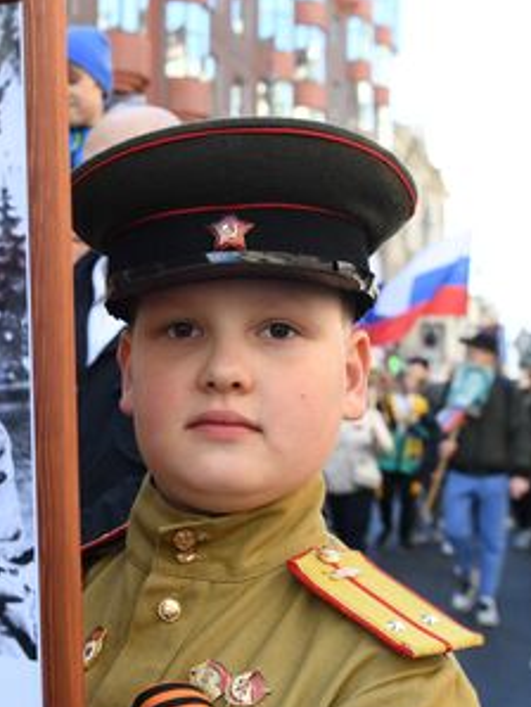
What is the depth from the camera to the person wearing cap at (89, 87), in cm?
322.2
